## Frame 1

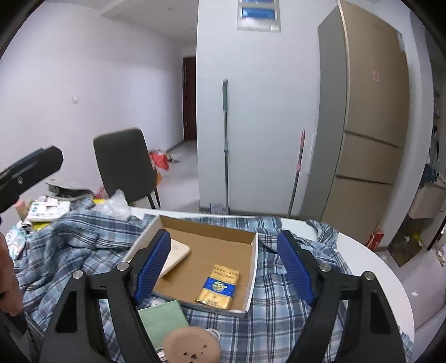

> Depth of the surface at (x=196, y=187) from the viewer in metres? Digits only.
2.177
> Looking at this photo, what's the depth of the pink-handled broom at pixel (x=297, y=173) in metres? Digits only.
0.991
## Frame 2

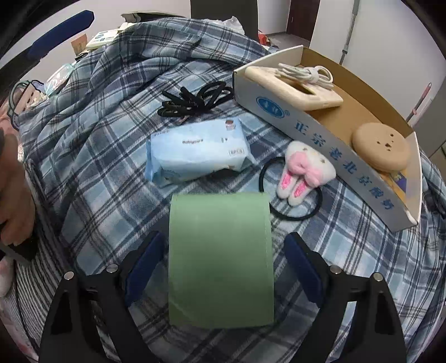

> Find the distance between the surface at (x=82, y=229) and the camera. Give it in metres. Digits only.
0.116
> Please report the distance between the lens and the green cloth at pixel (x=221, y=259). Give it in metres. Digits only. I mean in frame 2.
0.098
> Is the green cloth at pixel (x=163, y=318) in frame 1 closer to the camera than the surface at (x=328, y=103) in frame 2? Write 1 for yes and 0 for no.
0
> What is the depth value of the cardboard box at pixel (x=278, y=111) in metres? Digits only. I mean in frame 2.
0.140
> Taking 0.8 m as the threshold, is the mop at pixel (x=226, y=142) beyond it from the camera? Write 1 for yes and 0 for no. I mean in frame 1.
1
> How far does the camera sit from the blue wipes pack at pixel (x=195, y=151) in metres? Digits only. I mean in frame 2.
0.115
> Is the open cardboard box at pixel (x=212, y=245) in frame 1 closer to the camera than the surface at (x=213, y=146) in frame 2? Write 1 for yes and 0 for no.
0
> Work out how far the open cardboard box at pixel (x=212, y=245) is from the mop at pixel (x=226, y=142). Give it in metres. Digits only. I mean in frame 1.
1.045
